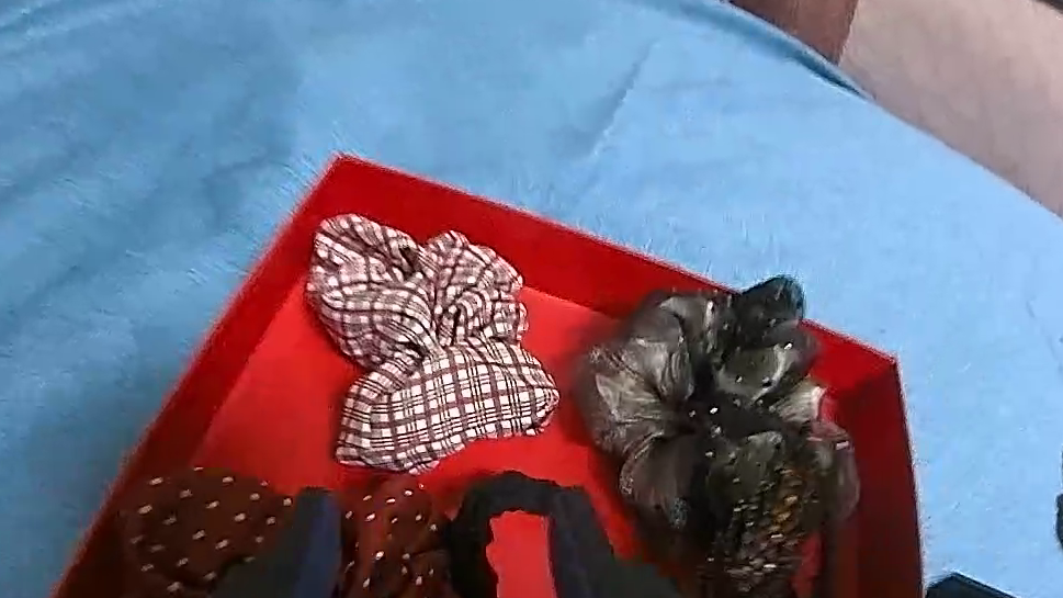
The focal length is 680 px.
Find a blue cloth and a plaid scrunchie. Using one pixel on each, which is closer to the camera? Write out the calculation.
Blue cloth: pixel (11, 257), depth ~ 23.0 cm
Plaid scrunchie: pixel (428, 356), depth ~ 19.2 cm
Compare the depths: 19.2 < 23.0
Closer to the camera: plaid scrunchie
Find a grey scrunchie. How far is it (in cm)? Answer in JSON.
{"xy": [670, 378], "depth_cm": 19.7}
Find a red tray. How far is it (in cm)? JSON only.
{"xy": [187, 432], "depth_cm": 18.1}
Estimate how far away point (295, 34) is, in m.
0.35
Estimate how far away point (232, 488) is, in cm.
15.4
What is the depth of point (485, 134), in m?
0.31
